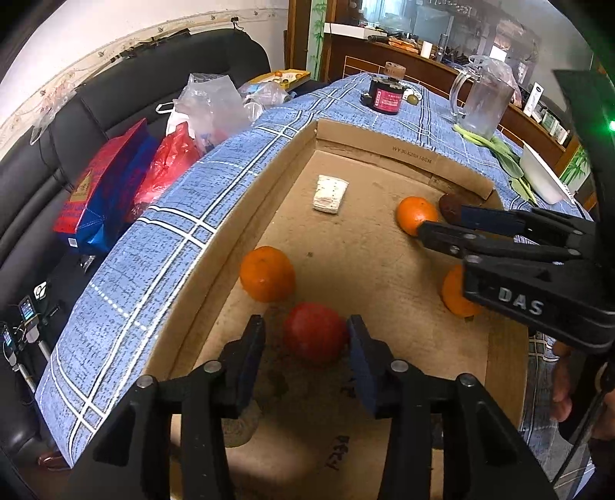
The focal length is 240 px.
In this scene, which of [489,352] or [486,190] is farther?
[486,190]

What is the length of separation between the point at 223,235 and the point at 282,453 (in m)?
0.126

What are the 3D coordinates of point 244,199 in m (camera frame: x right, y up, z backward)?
(-0.038, 0.037, -0.139)

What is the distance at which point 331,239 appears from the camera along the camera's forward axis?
16.9 cm

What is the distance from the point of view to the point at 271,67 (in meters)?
1.015

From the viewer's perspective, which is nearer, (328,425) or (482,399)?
(482,399)

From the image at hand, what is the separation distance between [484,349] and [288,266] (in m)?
0.156

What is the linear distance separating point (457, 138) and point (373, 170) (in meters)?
0.248

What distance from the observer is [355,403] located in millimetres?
111

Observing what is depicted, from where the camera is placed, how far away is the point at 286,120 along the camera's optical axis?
10.01 inches

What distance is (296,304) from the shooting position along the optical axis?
0.142 m

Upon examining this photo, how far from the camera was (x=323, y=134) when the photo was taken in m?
0.216

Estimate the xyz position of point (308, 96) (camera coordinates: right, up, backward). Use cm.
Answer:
(0.3, 25.0, -30.3)

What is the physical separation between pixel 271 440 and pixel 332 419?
0.116 feet

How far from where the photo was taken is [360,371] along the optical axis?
0.277 feet

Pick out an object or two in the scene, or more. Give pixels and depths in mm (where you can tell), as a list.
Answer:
- shallow cardboard box (384, 143): 202 mm
- orange (268, 273): 124 mm
- black sofa (83, 136)
- white-wrapped cylinder (330, 194): 161 mm
- red fruit (315, 332): 108 mm

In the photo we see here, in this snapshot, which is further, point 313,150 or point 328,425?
point 313,150

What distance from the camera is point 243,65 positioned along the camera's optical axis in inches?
31.75
